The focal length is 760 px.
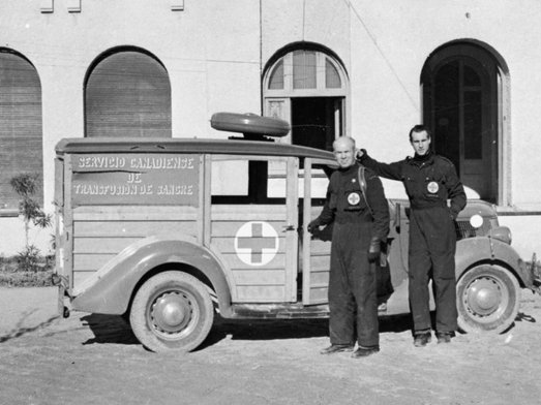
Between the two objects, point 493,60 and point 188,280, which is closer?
point 188,280

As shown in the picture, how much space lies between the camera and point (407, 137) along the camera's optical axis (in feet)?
43.3

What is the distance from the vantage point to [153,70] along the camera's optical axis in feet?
44.0

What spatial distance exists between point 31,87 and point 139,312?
25.7 ft

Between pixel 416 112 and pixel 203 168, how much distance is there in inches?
276

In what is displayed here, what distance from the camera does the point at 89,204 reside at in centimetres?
702

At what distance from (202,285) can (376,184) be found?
185 cm

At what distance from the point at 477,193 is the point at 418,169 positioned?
7.99m

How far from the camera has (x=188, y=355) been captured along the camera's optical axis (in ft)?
22.5

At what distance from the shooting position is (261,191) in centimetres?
808

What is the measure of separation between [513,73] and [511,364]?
7.97m

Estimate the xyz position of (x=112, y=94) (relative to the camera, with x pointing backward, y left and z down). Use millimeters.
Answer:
(-13415, 2810, -1917)

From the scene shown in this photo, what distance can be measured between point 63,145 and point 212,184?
1.74 metres

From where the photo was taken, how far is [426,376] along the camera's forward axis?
6121 mm

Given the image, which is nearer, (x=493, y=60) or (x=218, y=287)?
(x=218, y=287)

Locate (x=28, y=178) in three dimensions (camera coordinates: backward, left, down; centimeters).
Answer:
(-1296, 417, -42)

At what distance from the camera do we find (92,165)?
7.00 meters

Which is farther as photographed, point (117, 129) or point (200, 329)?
point (117, 129)

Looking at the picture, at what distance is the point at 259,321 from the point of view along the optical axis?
28.6ft

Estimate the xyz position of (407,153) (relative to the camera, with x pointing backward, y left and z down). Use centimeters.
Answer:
(-1318, -237, -85)

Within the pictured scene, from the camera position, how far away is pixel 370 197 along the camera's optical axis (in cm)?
675
